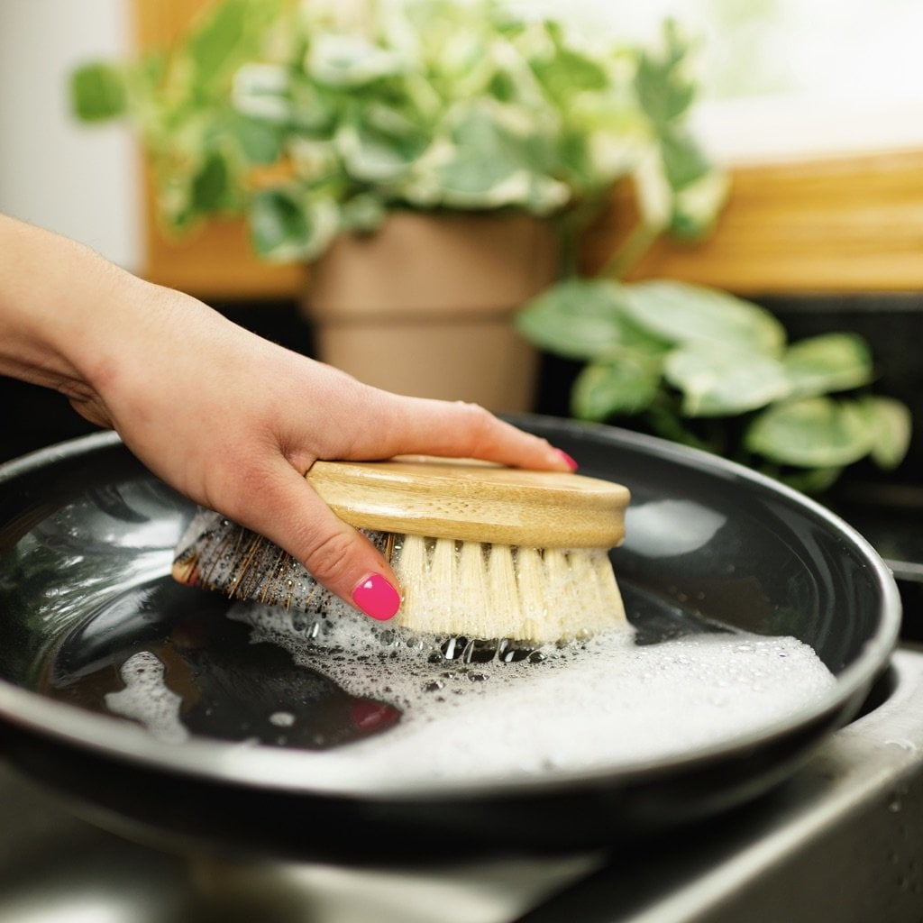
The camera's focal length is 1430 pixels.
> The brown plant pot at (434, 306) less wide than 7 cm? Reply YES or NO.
NO
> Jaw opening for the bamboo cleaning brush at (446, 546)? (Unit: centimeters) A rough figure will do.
5
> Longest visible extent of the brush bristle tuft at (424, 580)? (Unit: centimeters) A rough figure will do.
14
